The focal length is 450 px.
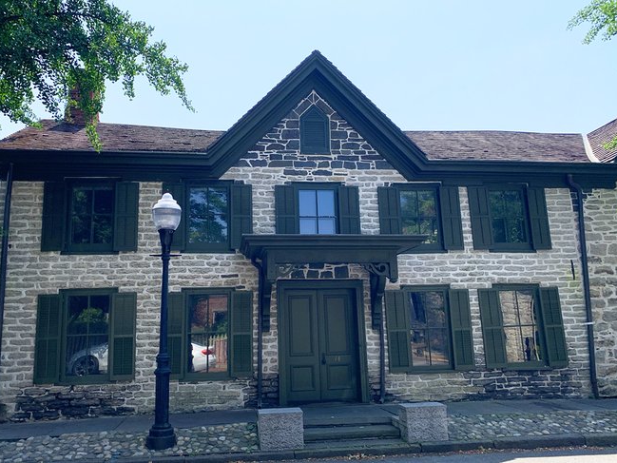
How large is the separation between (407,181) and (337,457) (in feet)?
20.0

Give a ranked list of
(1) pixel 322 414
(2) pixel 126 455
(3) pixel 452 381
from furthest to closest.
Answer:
(3) pixel 452 381 > (1) pixel 322 414 > (2) pixel 126 455

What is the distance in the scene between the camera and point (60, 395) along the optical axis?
334 inches

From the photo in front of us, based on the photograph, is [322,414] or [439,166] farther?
[439,166]

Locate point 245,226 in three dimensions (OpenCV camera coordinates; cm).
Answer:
(-132, -10, 953)

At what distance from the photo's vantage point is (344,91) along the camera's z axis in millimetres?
10351

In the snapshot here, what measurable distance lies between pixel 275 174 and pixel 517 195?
5.73m

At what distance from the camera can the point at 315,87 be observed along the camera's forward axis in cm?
1052

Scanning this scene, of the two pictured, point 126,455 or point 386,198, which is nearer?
point 126,455

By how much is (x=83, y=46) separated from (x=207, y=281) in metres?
5.02

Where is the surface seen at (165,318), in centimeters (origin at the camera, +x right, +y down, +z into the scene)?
(-223, 135, 705)

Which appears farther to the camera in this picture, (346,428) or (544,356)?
(544,356)

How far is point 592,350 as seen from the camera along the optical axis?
33.0ft

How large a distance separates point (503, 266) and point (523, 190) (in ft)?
6.42

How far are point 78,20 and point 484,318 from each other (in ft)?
33.2

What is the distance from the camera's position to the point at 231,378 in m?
8.99

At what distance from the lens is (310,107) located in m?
10.3

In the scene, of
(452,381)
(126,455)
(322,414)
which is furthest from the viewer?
(452,381)

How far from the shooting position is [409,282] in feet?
32.4

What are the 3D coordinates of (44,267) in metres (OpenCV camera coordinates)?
(-5.24, 0.71, 8.87)

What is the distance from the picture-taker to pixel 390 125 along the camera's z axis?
1030 centimetres

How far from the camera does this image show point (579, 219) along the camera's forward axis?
34.8ft

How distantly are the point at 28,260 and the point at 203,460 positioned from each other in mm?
5505
